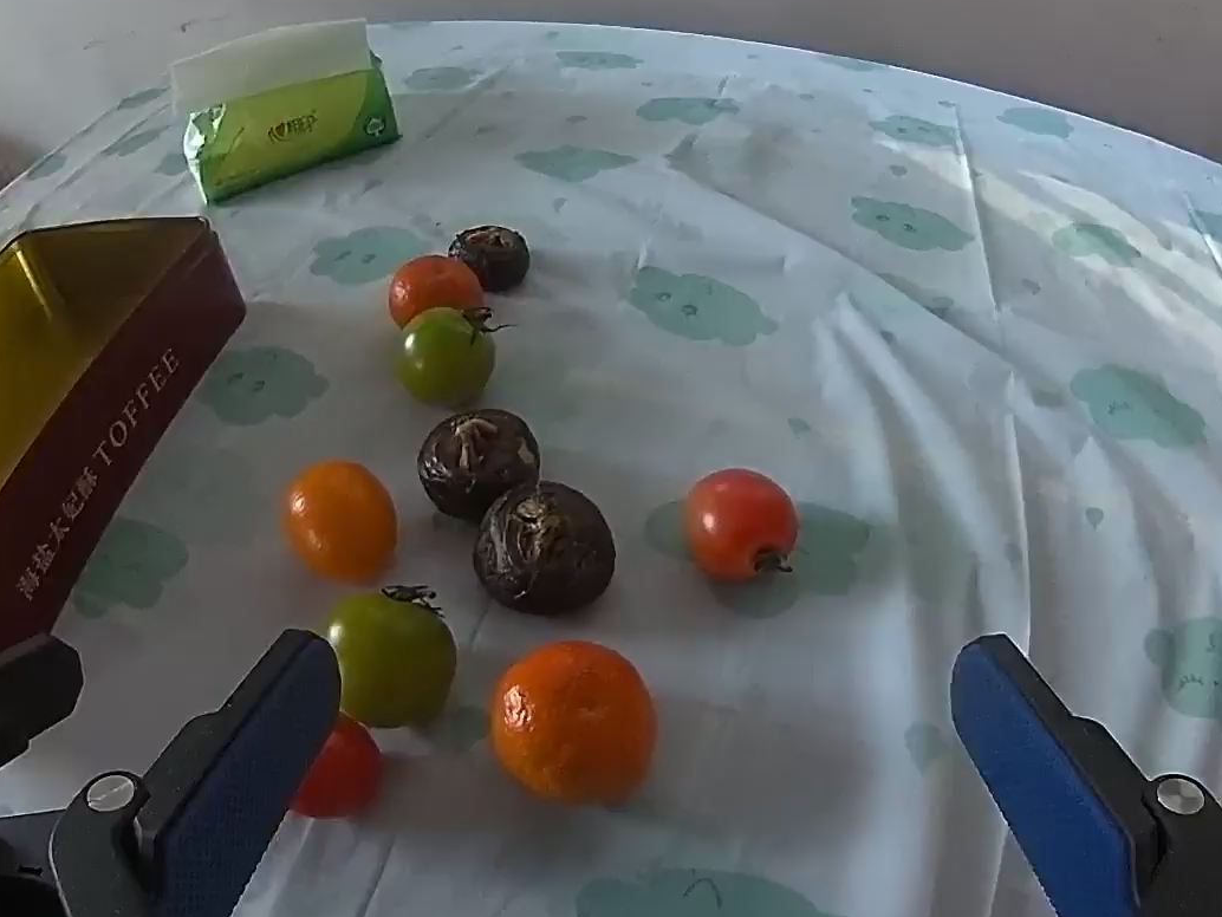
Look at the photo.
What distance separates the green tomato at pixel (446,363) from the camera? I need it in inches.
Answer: 9.7 inches
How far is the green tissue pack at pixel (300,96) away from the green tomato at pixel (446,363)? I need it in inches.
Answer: 10.2 inches
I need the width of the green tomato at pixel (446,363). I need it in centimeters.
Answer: 3.5 centimeters
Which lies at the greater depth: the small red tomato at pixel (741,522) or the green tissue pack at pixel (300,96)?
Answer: the green tissue pack
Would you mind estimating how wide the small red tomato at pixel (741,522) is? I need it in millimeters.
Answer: 32 millimeters
